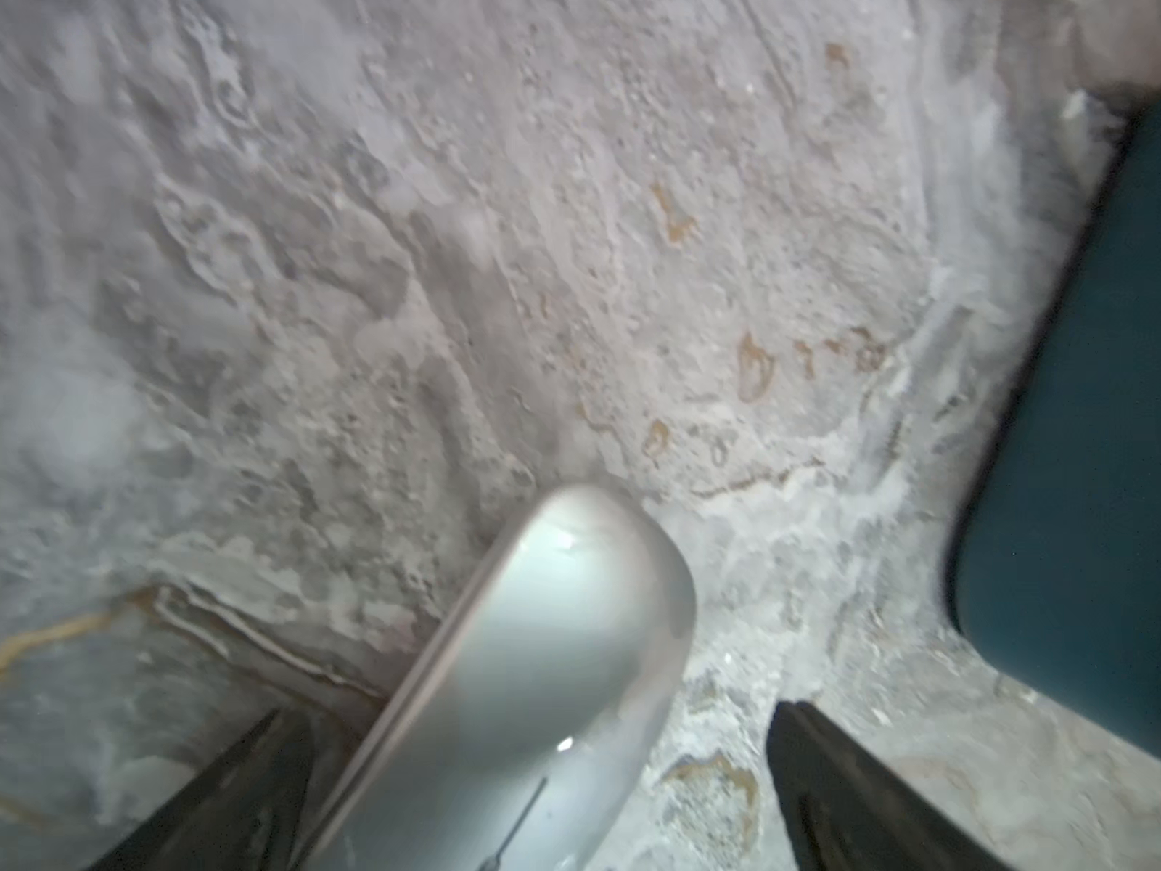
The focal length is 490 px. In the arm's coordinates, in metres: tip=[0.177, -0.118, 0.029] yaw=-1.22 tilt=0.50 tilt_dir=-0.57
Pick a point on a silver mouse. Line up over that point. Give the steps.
Silver mouse: pixel (533, 663)
Going straight down, the gripper lands at: (540, 713)
Gap right in the picture ≈ -0.001 m
Gap up in the picture ≈ 0.010 m
Picture right, in the arm's axes = (cos(yaw), sin(yaw)) = (cos(-1.22), sin(-1.22)) = (0.344, -0.939)
Picture up, in the arm's axes = (-sin(yaw), cos(yaw)) = (0.939, 0.344)
Move = gap right × picture right + gap up × picture up = -0.001 × (0.344, -0.939) + 0.010 × (0.939, 0.344) = (0.009, 0.004) m
Target = tip + move = (0.177, -0.118) + (0.009, 0.004) = (0.186, -0.114) m
Length of the move = √(0.009² + 0.004²) = 0.010 m
Lined up before the move (within 0.02 m)? 0.010 < 0.02, so yes
